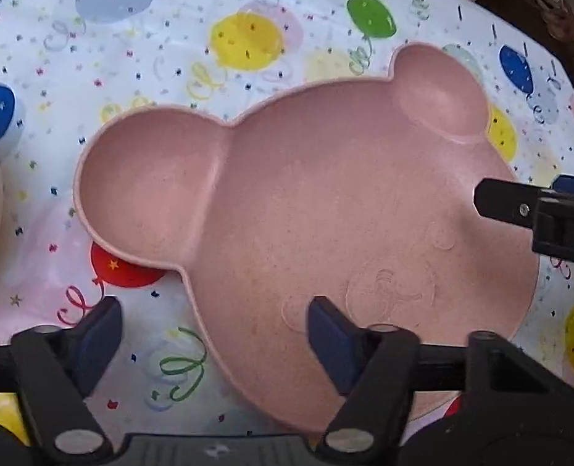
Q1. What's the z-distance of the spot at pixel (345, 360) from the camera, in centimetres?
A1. That's 11.1 centimetres.

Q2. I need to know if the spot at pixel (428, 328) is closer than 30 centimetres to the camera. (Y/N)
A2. Y

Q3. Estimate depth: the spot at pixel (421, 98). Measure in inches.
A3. Maybe 10.1 inches.

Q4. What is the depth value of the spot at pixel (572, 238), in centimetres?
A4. It's roughly 14.9 centimetres from the lens.

